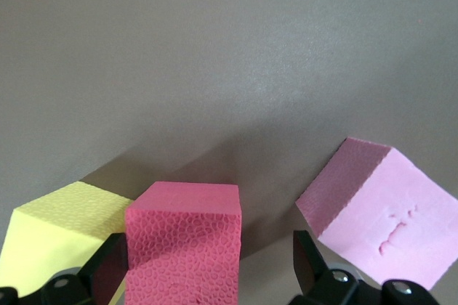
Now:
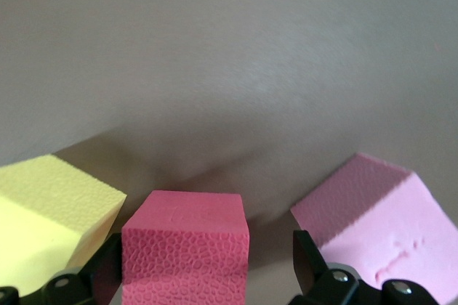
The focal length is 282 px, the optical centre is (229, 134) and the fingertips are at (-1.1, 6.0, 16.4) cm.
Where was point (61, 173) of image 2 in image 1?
[91, 196]
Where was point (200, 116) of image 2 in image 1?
[208, 124]
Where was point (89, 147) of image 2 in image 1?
[113, 168]
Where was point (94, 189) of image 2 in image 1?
[122, 206]
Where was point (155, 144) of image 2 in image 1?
[172, 156]
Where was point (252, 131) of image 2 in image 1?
[258, 129]
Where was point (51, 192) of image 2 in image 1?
[86, 212]
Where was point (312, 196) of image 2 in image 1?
[312, 186]
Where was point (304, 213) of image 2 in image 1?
[306, 203]
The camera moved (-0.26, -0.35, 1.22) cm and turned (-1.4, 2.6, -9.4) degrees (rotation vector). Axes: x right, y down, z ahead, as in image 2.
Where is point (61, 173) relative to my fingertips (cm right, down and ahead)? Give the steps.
Same point in image 1: (91, 196)
Lens distortion: small
Corrected for the turn = (91, 196) rotated by (1.4, -2.6, 9.4) degrees = (67, 165)
Shift in y = 165 - 173 = -8 px, too small to triangulate
Depth ≈ 17.2 cm
Right of the camera = (x - centre x) * depth / focal length = (61 - 229) * 17.2 / 282 = -10.2 cm
Down from the camera = (y - centre y) * depth / focal length = (173 - 134) * 17.2 / 282 = 2.4 cm
Offset = (right, down, depth) - fingertips = (-10.2, 2.4, 17.2) - (-1.1, 6.0, 16.4) = (-9.1, -3.6, 0.8) cm
Would the fingertips close on that exact spot? no
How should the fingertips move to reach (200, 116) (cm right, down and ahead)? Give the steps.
Same point in image 1: (208, 124)
Lens distortion: small
Corrected for the turn = (208, 124) rotated by (1.4, -2.6, 9.4) degrees = (198, 113)
Shift in y = 113 - 116 = -3 px, too small to triangulate
Depth ≈ 18.1 cm
Right of the camera = (x - centre x) * depth / focal length = (200 - 229) * 18.1 / 282 = -1.9 cm
Down from the camera = (y - centre y) * depth / focal length = (116 - 134) * 18.1 / 282 = -1.2 cm
Offset = (right, down, depth) - fingertips = (-1.9, -1.2, 18.1) - (-1.1, 6.0, 16.4) = (-0.8, -7.2, 1.7) cm
Would the fingertips close on that exact spot? no
